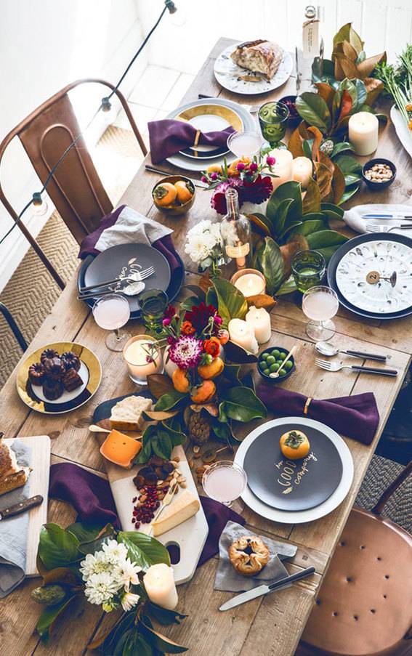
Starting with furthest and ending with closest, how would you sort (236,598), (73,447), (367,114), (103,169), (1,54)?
1. (103,169)
2. (1,54)
3. (367,114)
4. (73,447)
5. (236,598)

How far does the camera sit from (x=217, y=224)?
6.62 feet

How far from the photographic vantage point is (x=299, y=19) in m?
3.43

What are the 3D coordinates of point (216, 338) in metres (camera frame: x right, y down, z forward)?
(0.02, 0.03, 1.69)

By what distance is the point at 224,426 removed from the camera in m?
1.75

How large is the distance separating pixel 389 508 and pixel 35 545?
1.41m

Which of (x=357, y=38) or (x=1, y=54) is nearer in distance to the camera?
(x=357, y=38)

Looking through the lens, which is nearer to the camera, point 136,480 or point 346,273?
point 136,480

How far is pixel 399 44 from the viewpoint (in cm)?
331

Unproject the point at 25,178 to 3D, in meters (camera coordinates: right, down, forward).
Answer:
(-0.84, -0.70, 3.30)

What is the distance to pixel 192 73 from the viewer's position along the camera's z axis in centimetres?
409

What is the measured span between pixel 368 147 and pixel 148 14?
2.13 meters

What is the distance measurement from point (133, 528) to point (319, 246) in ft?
3.15

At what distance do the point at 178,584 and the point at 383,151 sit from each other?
1.51 meters

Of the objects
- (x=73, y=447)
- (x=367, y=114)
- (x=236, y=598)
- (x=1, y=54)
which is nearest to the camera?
(x=236, y=598)

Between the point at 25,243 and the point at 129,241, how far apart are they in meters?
1.36

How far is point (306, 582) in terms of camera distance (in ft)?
5.03

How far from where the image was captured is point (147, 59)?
4145mm

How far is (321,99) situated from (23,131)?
99 centimetres

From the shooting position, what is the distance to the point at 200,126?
2.48 m

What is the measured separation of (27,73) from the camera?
3.14 m

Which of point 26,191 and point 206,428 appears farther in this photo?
point 26,191

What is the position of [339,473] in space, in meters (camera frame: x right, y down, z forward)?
(0.32, 0.34, 1.67)
